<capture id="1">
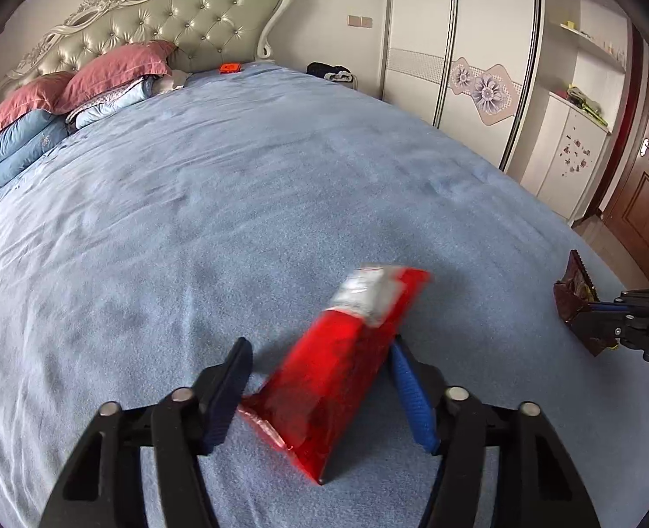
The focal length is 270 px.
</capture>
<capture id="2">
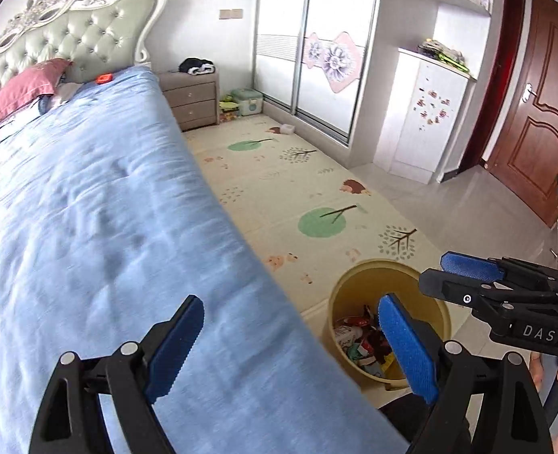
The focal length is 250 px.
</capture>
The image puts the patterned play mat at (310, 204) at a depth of 108cm.
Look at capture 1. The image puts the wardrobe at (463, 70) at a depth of 111cm.
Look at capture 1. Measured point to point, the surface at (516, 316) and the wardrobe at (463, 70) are 166cm apart.
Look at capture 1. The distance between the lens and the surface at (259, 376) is 12cm.
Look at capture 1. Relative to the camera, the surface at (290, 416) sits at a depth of 8cm.
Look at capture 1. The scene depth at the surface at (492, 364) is 12cm.
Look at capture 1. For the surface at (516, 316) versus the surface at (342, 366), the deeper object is the surface at (516, 316).
